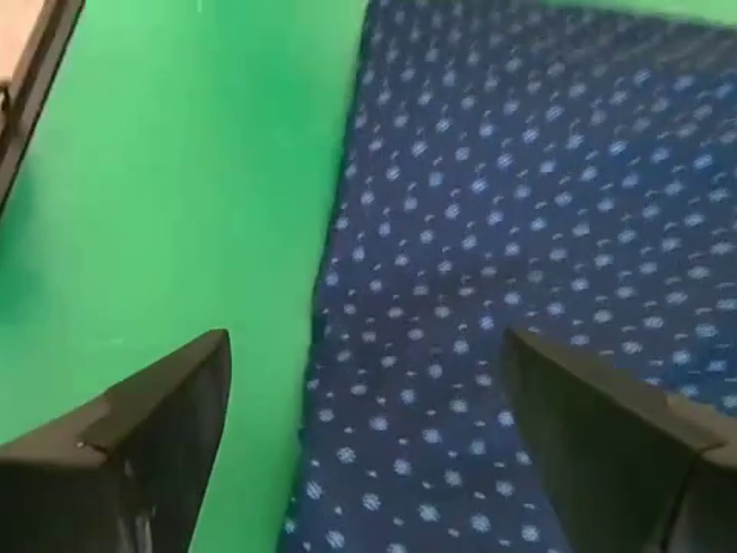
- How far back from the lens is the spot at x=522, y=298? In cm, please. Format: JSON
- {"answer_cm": 23.0}
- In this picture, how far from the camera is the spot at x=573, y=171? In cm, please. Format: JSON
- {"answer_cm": 25.8}
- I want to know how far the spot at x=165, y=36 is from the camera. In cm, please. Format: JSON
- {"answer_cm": 28.8}
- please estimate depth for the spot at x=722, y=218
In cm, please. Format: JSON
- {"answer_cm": 25.0}
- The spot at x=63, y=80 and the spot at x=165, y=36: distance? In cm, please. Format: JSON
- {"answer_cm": 6.5}
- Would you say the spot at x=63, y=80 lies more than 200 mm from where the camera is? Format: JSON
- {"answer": true}
